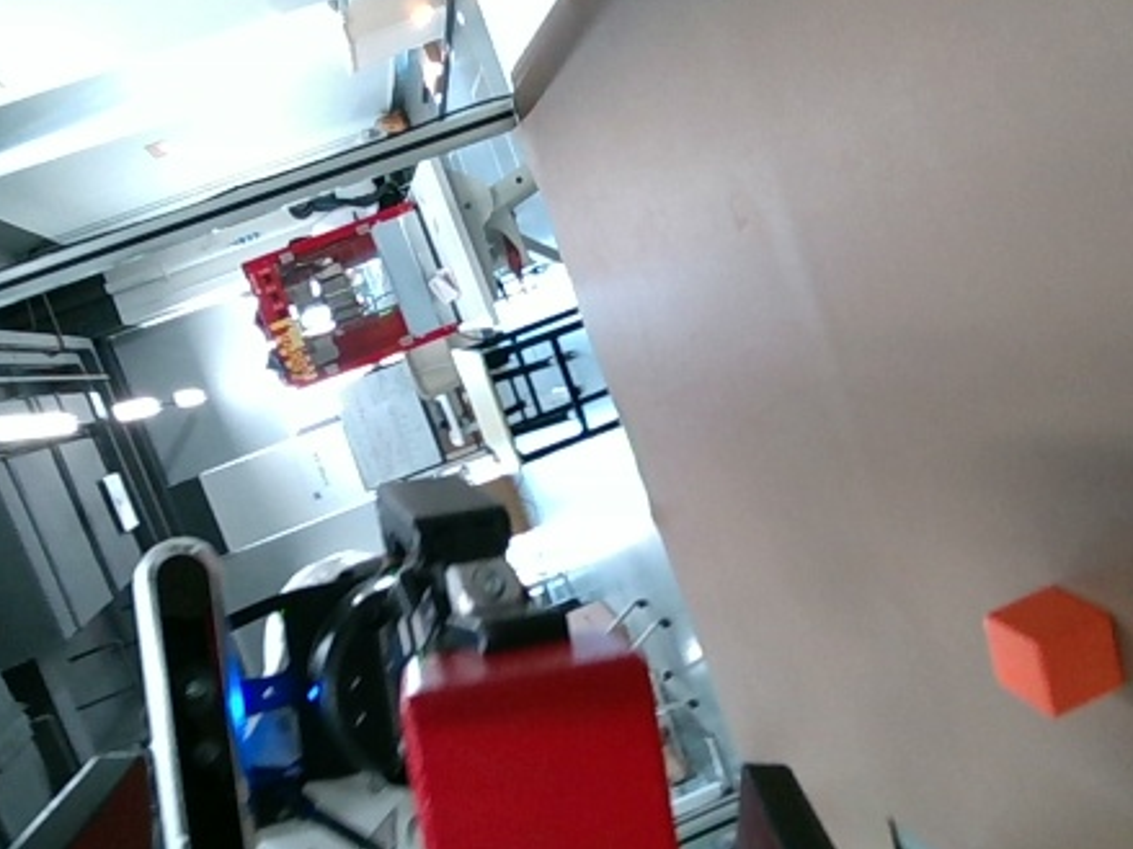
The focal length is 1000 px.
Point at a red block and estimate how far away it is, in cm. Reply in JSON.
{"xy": [532, 747], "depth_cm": 22.6}
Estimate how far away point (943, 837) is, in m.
0.92
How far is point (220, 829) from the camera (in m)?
0.37
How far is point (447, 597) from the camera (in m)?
0.31
